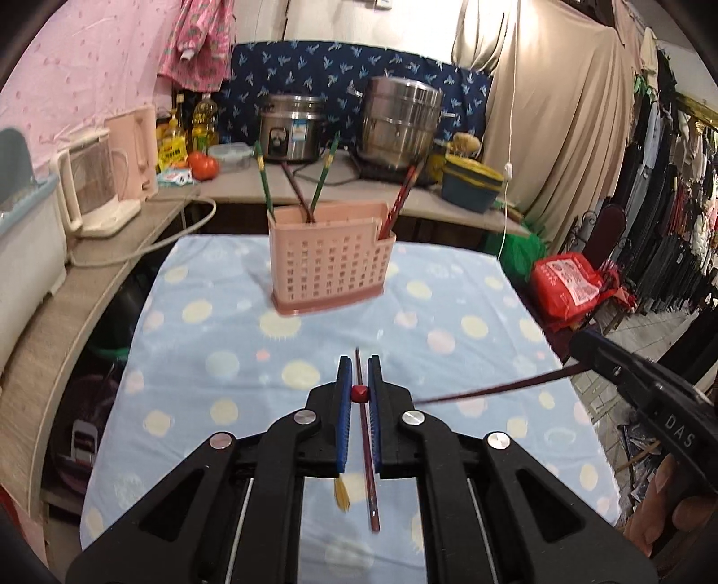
* **the blue basin at (469, 187) depth from viewpoint:** 78.6 centimetres
* **the red bag at (570, 283) compared to the gold spoon at (340, 493), nearer:** the gold spoon
* **point (284, 372) depth value:** 33.1 centimetres
* **depth of the rice cooker at (291, 128):** 80.6 centimetres
* **lens-to-pink perforated utensil holder at (329, 263) distance:** 38.1 centimetres
